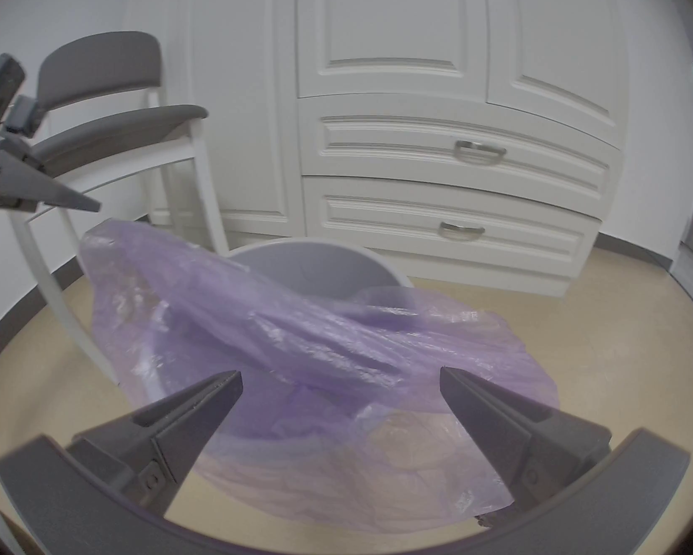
Point (278, 126): how much farther than point (270, 249)? A rough figure will do. Write numbers in words.
=> Eighteen centimetres.
What is the Euclidean distance between point (342, 80) and point (446, 232)? A rough figure will do. Write numbers in words.
=> Forty-one centimetres.
From where this photo was taken, how far away is point (522, 317)? A rough figure will do. Write numbers in words.
=> Forty-six centimetres.
Between point (278, 126) and point (522, 317), what's the distance? A rough figure will do. Write numbers in words.
=> Seventy-six centimetres.
Point (266, 100) and point (270, 249): distance? A rough figure will do. Write numbers in words.
=> Forty-two centimetres.
So how far away from us is point (266, 100) in this picture? A rough figure will do. Write numbers in words.
=> Forty centimetres.
How much further from the camera does point (446, 232) appear to be than point (342, 80)? A rough figure will do. Write numbers in words.
=> Fifteen centimetres.
What's the depth to point (369, 153)? A rough figure will do. Write numbers in words.
=> Forty-three centimetres.
